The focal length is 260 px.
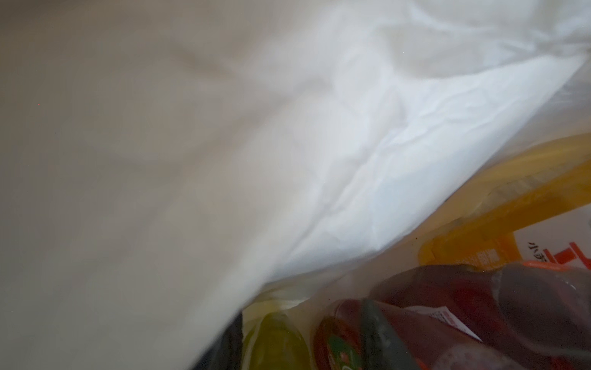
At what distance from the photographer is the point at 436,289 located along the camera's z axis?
145 millimetres

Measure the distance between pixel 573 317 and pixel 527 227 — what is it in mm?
58

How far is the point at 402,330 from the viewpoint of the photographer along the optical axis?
0.353 feet

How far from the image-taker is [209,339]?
0.128 m

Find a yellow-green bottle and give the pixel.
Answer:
(276, 359)

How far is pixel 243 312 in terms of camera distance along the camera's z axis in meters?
0.162

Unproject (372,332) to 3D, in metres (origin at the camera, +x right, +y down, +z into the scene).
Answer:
(0.024, 0.042, 0.081)

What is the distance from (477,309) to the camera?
0.409ft

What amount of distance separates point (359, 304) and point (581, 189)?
11.8cm

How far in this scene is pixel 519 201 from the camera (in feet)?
0.492

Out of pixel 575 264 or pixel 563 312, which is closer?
pixel 563 312

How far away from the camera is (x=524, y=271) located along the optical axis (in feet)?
0.378

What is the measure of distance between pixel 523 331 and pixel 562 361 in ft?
0.043

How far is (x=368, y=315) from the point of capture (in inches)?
3.41

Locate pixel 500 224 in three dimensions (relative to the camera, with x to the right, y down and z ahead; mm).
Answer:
(131, 23, 163)
